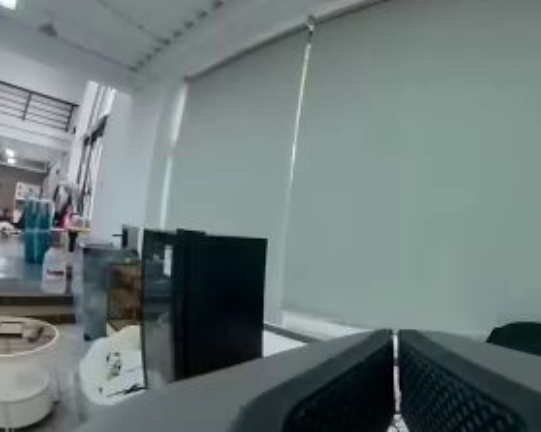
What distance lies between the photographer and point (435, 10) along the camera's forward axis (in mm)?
1176

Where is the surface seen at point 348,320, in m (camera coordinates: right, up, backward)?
(0.366, -0.543, -1.438)

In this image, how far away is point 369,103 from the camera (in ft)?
4.713

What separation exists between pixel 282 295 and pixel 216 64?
7.163 feet

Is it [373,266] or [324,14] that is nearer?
[373,266]

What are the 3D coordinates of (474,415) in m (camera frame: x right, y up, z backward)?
(0.047, -0.056, -0.056)

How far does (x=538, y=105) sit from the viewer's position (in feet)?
2.663

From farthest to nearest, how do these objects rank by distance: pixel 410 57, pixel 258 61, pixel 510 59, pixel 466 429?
pixel 258 61
pixel 410 57
pixel 510 59
pixel 466 429

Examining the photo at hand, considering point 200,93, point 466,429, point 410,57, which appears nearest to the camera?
point 466,429

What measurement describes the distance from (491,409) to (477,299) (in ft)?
4.161

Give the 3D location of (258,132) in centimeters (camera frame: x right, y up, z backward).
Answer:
(-9.9, 58.0, -209.2)

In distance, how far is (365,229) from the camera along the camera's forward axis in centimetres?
139.9

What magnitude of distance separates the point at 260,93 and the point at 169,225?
154.2 cm

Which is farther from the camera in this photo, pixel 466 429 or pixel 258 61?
pixel 258 61

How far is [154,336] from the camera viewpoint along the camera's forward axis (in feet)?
3.898

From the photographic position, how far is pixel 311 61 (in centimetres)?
179.6

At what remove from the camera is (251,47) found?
2.312 metres

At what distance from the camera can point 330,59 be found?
1.676 metres

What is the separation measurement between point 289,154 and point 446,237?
1087 mm

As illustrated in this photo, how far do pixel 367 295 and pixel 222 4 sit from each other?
8.361 feet

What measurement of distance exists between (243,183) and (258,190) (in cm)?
19.0

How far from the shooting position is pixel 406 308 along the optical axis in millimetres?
1222

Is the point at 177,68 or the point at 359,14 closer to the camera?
the point at 359,14
